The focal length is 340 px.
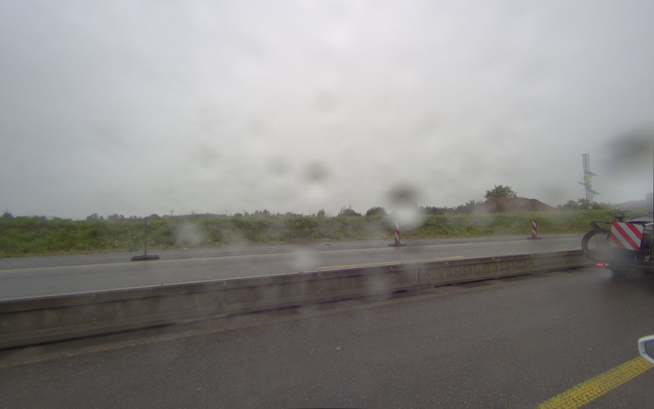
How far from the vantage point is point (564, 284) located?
6.84 m

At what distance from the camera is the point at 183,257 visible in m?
10.5

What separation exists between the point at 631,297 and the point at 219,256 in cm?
1025

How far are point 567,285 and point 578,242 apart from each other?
2.87 ft

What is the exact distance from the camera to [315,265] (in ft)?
29.7

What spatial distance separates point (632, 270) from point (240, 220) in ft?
60.9

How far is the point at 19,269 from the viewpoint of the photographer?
839 centimetres

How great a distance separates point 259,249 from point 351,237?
6881mm

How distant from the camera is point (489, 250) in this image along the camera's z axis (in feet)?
25.0

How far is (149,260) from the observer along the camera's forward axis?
10373 mm

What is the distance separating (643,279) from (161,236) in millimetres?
17664

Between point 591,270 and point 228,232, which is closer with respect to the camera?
point 591,270

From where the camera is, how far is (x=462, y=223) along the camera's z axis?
3020 cm

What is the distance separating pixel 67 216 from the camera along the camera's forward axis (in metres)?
18.0

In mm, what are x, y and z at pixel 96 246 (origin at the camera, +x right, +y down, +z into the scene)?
(-10254, 1688, 14735)

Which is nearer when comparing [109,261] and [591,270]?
[591,270]

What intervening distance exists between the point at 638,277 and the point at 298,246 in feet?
34.2

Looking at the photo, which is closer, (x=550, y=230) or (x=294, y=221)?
(x=550, y=230)

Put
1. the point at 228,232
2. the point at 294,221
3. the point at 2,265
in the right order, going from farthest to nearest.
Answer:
the point at 294,221
the point at 228,232
the point at 2,265

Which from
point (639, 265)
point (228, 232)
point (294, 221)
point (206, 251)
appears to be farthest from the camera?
point (294, 221)

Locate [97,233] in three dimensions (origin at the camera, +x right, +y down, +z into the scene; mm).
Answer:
(-11641, 1274, 16857)

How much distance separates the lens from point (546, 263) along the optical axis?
279 inches

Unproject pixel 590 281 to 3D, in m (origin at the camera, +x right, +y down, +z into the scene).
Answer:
(5.15, 1.41, 6.61)
